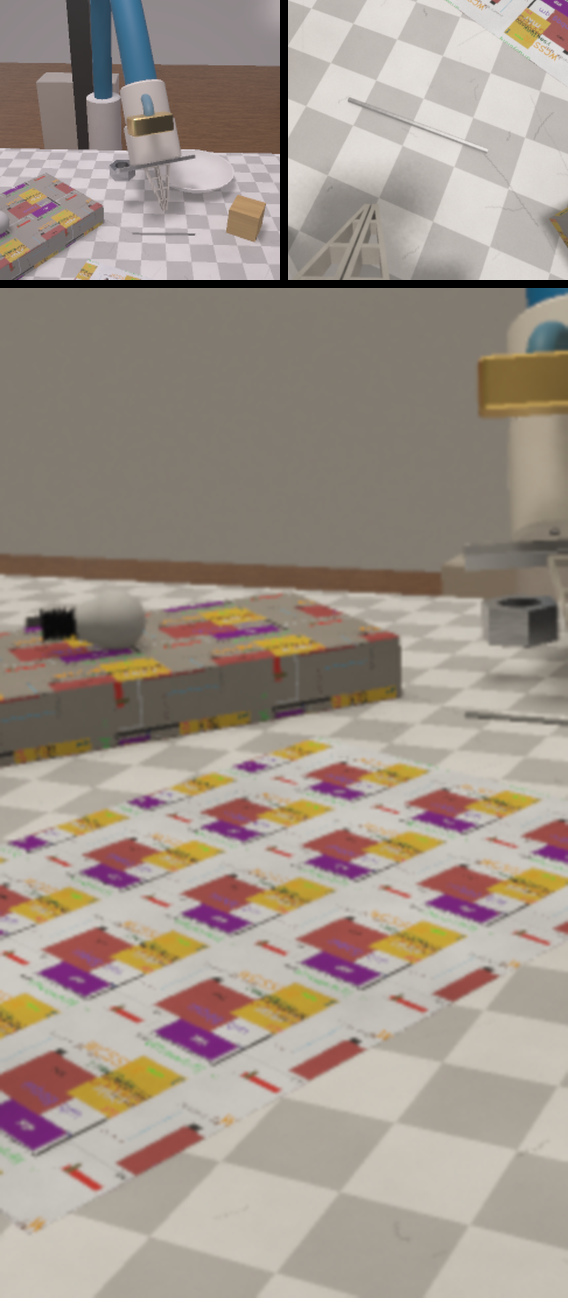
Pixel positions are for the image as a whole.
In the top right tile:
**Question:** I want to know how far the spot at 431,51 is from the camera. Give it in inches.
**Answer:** 5.9 in or so.

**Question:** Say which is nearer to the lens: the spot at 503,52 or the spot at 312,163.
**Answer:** The spot at 312,163 is in front.

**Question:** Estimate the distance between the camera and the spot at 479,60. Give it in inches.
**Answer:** 5.9 in.

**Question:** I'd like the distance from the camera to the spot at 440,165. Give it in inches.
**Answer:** It's roughly 5.2 in from the lens.

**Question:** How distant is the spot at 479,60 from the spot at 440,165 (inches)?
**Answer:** Close to 2.7 in.

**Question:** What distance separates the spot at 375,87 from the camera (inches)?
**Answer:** Close to 5.6 in.

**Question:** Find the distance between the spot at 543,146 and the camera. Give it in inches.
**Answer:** It's about 5.4 in away.

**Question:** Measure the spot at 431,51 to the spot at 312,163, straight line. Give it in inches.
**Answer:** I'd say 3.8 in.

